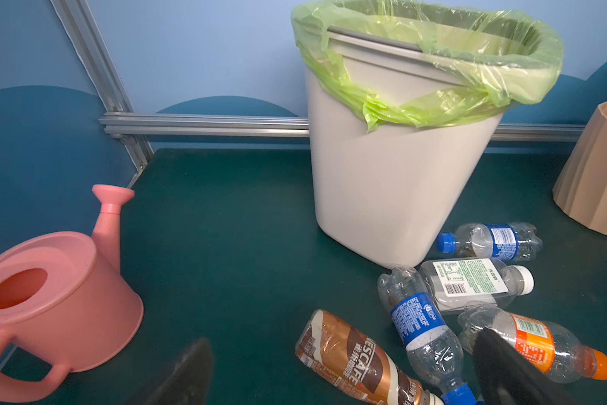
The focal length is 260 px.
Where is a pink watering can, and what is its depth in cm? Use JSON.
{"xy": [55, 302], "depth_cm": 22.9}
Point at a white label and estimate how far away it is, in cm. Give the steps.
Position in the image: (465, 276)
Opposite edges: (469, 259), (472, 295)
Size in pixels = √((472 − 469)² + (295 − 259)²) = 36 px
True size ≈ 4.9 cm
Distance from the camera = focal length × true size / size in pixels = 260 × 4.9 / 36 = 35.4 cm
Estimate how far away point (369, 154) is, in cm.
29.2
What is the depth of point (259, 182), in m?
0.526
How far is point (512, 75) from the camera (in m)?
0.187
